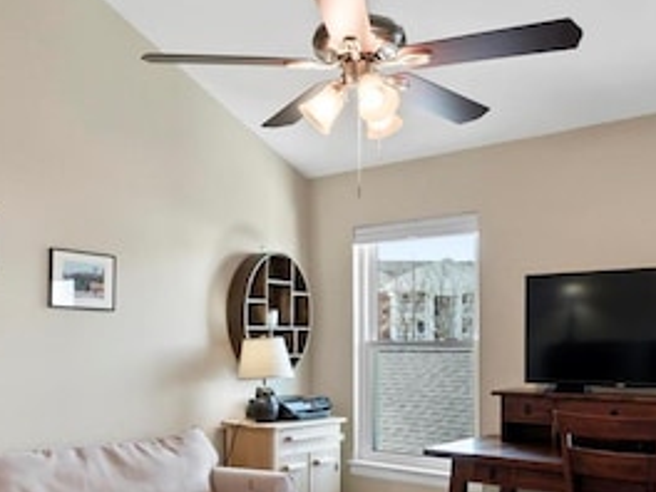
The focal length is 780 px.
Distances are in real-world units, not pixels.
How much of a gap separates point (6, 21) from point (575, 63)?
101 inches

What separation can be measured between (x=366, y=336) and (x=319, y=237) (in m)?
0.74

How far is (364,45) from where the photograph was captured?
2.24 m

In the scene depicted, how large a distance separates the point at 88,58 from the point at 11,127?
0.57 metres

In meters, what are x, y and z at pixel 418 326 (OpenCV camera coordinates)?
(0.56, 0.51, 4.79)

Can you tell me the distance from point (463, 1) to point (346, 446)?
9.14 feet

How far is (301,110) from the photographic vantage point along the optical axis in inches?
103

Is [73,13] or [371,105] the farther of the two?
[73,13]

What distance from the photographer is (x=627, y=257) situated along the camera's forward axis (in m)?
3.91

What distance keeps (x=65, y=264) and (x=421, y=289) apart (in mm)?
2117

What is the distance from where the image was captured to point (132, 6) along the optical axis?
3.99 metres

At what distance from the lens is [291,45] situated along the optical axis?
3894mm

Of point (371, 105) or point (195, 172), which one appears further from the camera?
point (195, 172)

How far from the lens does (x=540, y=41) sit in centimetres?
213

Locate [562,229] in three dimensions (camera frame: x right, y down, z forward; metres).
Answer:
(1.24, -0.07, 4.14)

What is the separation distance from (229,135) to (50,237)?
1353mm

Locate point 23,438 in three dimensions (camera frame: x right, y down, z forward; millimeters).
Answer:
(-1409, 896, 3533)

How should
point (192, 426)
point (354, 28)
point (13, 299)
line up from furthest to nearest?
point (192, 426) → point (13, 299) → point (354, 28)

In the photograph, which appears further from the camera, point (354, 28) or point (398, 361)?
point (398, 361)

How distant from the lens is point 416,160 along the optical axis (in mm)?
4747

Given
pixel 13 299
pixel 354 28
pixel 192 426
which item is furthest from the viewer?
pixel 192 426

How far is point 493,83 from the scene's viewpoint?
12.7 ft

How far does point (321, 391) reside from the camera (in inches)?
200
